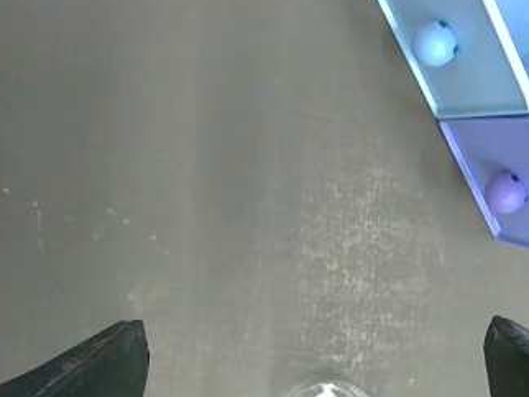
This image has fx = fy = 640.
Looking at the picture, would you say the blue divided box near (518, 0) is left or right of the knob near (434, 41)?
right

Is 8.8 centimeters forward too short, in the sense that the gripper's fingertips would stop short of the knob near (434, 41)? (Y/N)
Y

